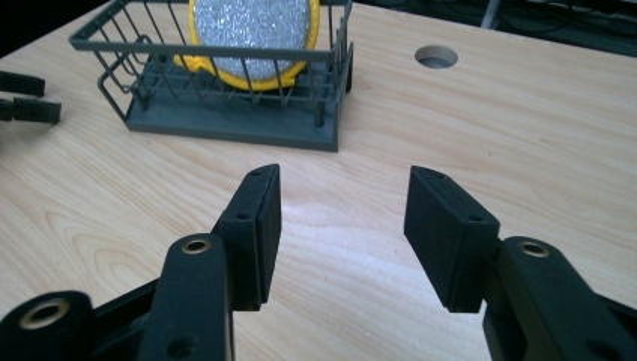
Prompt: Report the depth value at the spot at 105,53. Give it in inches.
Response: It's 17.9 inches away.

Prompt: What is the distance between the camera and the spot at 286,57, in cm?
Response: The depth is 24.0 centimeters.

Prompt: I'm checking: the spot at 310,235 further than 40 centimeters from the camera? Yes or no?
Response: No.

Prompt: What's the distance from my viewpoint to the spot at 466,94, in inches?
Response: The camera is 13.7 inches from the spot at 466,94.

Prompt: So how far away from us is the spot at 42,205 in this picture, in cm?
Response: The spot at 42,205 sits about 29.9 centimeters away.

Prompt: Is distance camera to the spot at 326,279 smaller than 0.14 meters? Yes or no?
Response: No.

